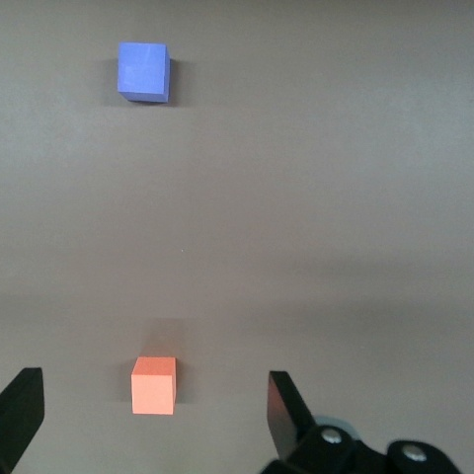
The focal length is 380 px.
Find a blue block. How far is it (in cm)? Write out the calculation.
Position in the image: (143, 61)
Edge pixels: (119, 71), (169, 73)
Size in the image = √((169 − 119)² + (73 − 71)²) = 50 px
Actual size ≈ 6.4 cm
Depth = focal length × actual size ÷ size in the image = 380 × 6.4 ÷ 50 = 48.6 cm
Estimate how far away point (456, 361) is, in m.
0.590
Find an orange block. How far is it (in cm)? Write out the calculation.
Position in the image: (154, 372)
Edge pixels: (131, 385), (175, 385)
Size in the image = 175 − 131 = 44 px
Actual size ≈ 6.4 cm
Depth = focal length × actual size ÷ size in the image = 380 × 6.4 ÷ 44 = 55.3 cm
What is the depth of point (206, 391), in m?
0.620
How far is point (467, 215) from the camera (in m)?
0.552
